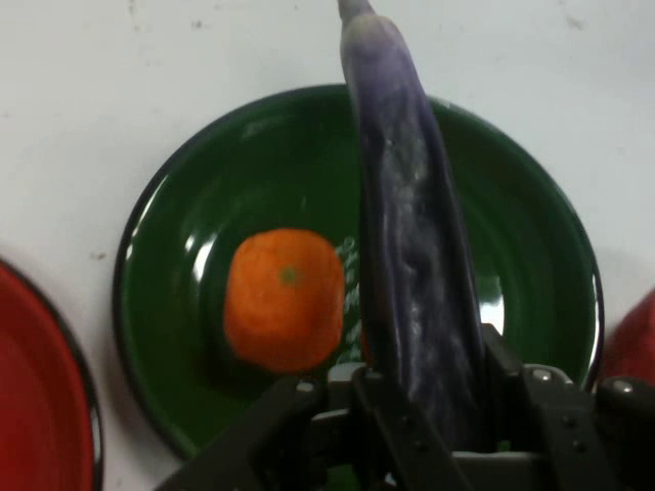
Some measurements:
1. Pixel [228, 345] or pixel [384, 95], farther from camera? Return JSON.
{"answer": "pixel [228, 345]"}
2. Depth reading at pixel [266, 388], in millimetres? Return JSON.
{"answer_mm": 281}
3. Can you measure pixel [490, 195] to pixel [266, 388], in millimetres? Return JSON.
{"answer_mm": 152}
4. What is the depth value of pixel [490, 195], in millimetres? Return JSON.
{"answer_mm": 326}
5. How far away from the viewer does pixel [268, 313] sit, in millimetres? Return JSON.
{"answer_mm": 252}
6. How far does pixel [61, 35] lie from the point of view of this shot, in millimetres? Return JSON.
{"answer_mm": 377}
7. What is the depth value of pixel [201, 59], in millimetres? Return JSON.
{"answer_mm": 373}
